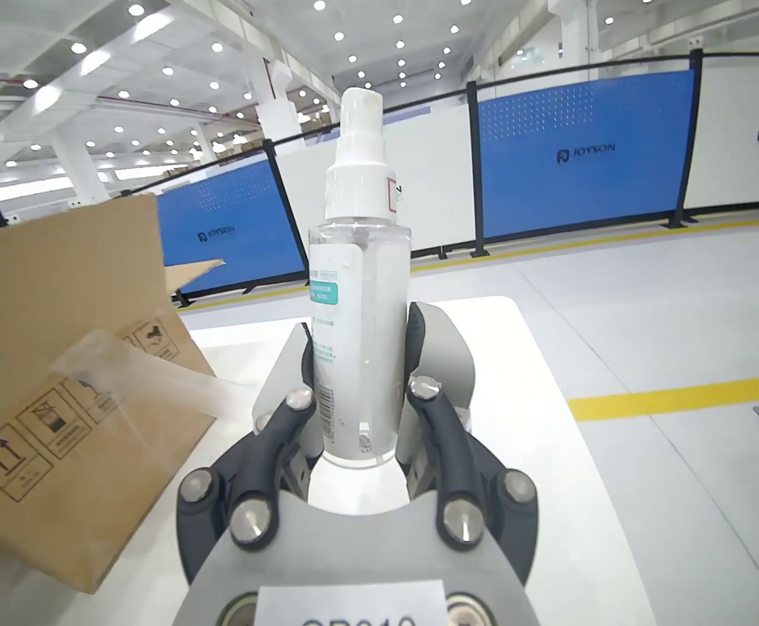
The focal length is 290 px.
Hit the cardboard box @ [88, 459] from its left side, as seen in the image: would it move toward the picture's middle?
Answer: Yes
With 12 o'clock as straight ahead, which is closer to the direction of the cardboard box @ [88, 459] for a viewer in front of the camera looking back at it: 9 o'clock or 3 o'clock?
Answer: 3 o'clock
